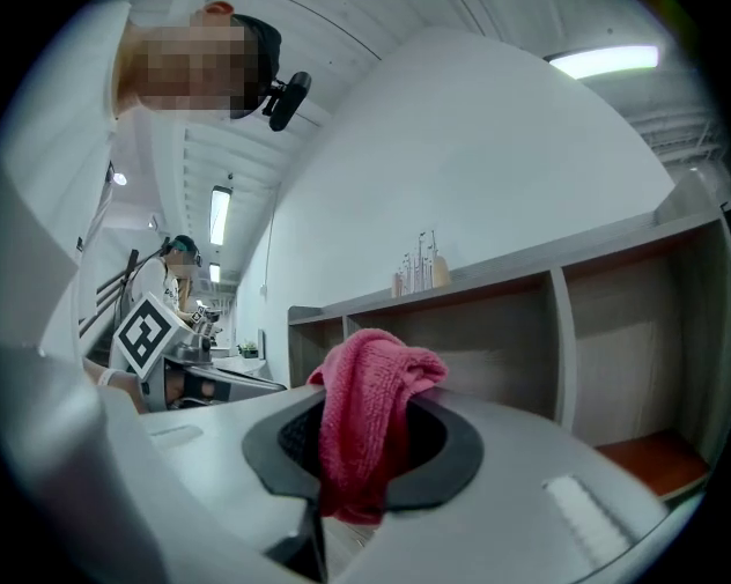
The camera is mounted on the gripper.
pixel (348,224) further than 39 centimetres from cam
Return a boolean. -> True
Work out how far pixel (259,190) is from the camera's viewpoint. -> 174.0 centimetres.
does pixel (398,134) exceed 80 centimetres in distance from the camera
Return a boolean. -> False
farther from camera: pixel (228,236) or pixel (216,208)? -> Pixel (228,236).
